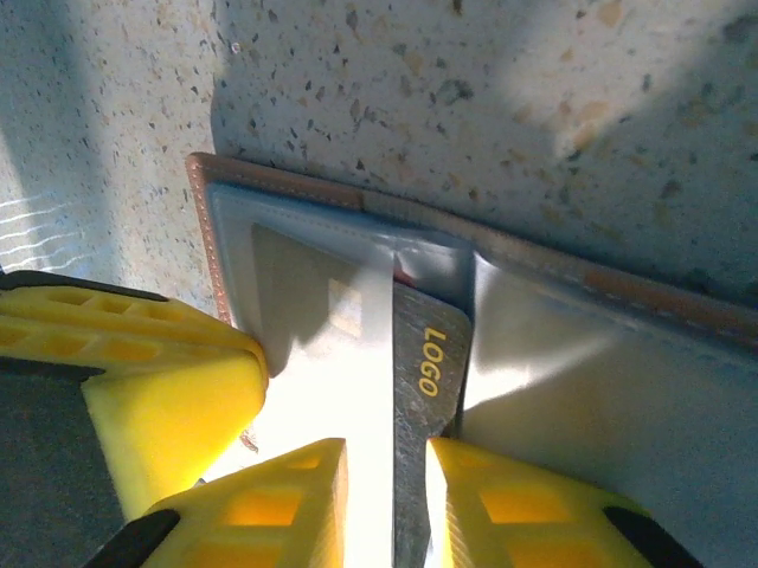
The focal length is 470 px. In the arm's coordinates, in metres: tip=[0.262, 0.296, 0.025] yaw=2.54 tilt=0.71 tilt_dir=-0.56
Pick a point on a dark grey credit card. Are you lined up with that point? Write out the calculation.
Dark grey credit card: at (424, 367)
Where the gripper would land, going straight down: (406, 443)
Offset right in the picture ≈ 0.004 m
Offset up in the picture ≈ 0.022 m
Picture right, in the arm's axes = (cos(yaw), sin(yaw)) = (cos(2.54), sin(2.54)) = (-0.824, 0.566)
Picture up, in the arm's axes = (-sin(yaw), cos(yaw)) = (-0.566, -0.824)
Move = offset right × picture right + offset up × picture up = 0.004 × (-0.824, 0.566) + 0.022 × (-0.566, -0.824) = (-0.016, -0.016) m
Target = tip + move = (0.262, 0.296) + (-0.016, -0.016) = (0.246, 0.280) m
Length of the move = √((-0.016)² + (-0.016)²) = 0.023 m
Lined up (within 0.02 m)? 0.023 ≥ 0.02, so no
